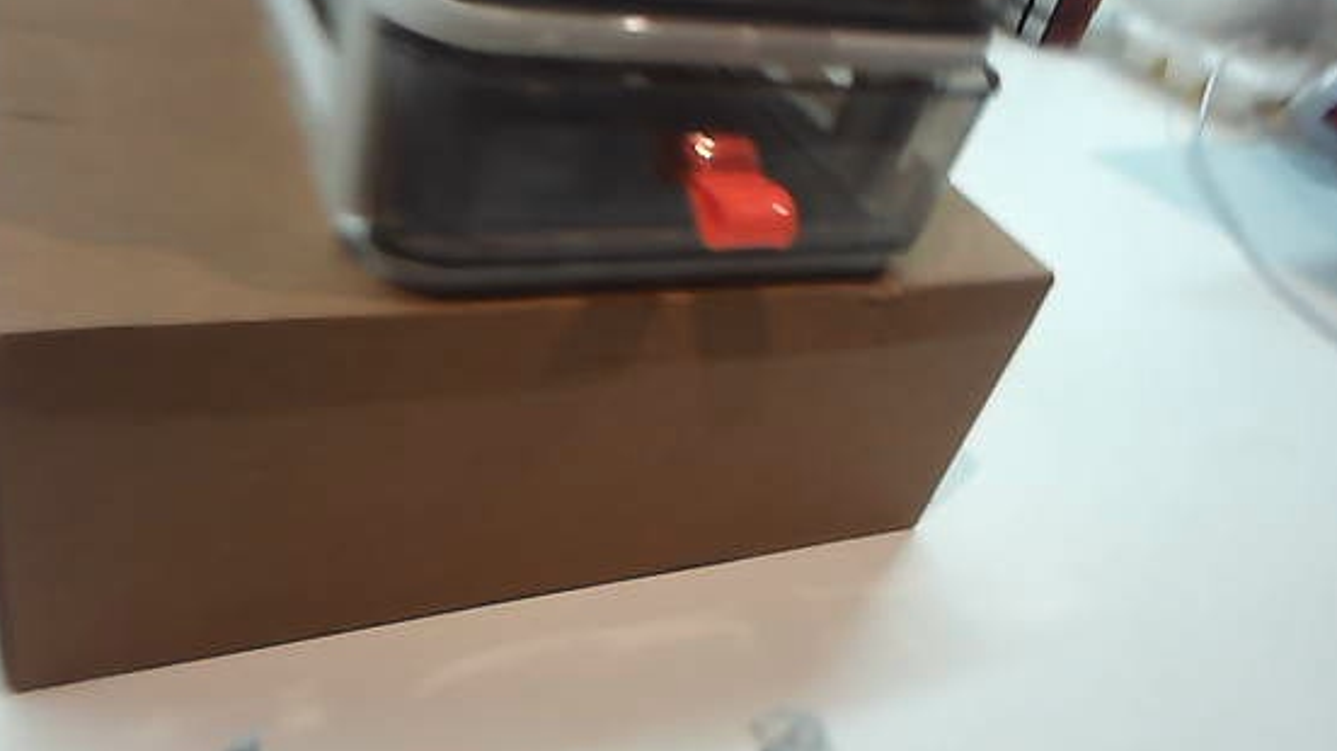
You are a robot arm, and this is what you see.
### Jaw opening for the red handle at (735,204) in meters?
0.021 m

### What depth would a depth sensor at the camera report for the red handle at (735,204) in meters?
0.220 m

